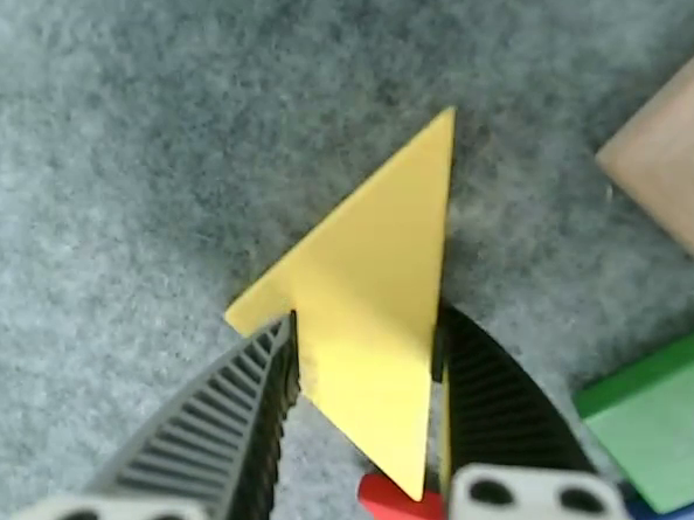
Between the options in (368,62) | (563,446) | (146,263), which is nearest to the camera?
(563,446)

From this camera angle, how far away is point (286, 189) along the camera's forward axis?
0.399 feet

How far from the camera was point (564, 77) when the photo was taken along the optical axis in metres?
0.105

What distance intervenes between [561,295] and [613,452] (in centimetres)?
3.8

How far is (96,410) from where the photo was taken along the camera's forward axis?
15.3cm

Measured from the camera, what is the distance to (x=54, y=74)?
0.390ft

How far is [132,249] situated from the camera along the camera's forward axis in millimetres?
133

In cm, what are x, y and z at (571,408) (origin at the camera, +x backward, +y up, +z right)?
(-13.1, -3.7, 5.6)

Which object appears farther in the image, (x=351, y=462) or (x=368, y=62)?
(x=351, y=462)

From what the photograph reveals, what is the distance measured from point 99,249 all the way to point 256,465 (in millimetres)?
74

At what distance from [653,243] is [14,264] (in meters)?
0.155

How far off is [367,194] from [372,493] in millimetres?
83

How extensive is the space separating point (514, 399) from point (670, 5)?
78 millimetres

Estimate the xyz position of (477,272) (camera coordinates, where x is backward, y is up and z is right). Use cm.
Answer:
(-12.2, -0.3, 3.0)

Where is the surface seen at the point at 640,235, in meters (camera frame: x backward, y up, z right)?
(-0.114, 0.005, 0.064)

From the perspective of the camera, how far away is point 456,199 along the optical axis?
11.6cm

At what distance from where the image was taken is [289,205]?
12.3 cm

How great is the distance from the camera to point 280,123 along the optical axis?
0.116m

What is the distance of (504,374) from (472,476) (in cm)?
3.0

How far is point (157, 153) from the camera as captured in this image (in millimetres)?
123

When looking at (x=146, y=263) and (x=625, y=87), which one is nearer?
(x=625, y=87)

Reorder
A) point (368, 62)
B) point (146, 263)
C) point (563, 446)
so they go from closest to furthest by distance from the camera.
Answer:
point (563, 446), point (368, 62), point (146, 263)

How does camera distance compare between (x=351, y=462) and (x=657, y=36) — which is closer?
(x=657, y=36)
